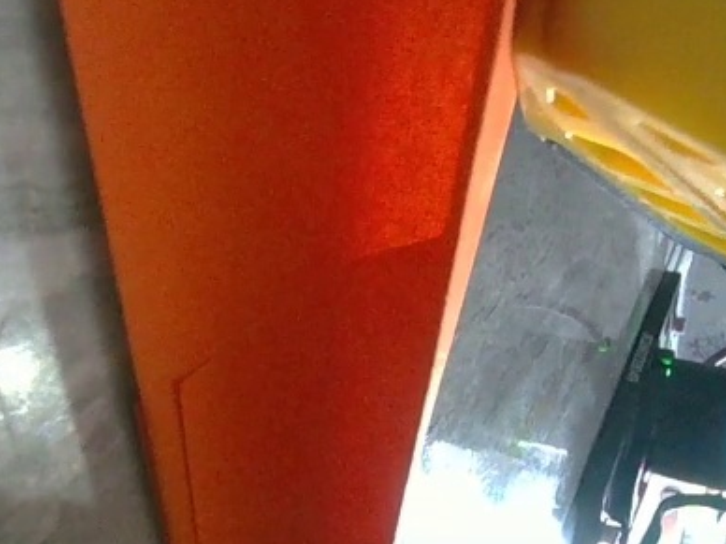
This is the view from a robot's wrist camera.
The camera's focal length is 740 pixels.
Query: How far is the orange paper @ (292, 262) from me, looking through this camera?
A: 6.0 centimetres
B: 3.0 centimetres
Result: A: 6.0 centimetres
Query: Estimate how far the spot at pixel (332, 328) lies from the orange paper @ (292, 262) in the physical scene.
Result: 0.7 centimetres
Query: Check if the spot at pixel (332, 328) is closer to camera than the spot at pixel (549, 522).
A: Yes
B: No
Result: A: Yes
Query: Pick the nearer of the spot at pixel (685, 486) and the spot at pixel (275, 511).
A: the spot at pixel (275, 511)
B: the spot at pixel (685, 486)
Result: A: the spot at pixel (275, 511)
Query: Of the spot at pixel (622, 275) and the spot at pixel (100, 139), is the latter farther from the camera?
A: No
B: Yes
Result: A: No
Query: What's the depth to the spot at pixel (629, 432)?
A: 33.2 centimetres
B: 57.4 centimetres
Result: A: 33.2 centimetres
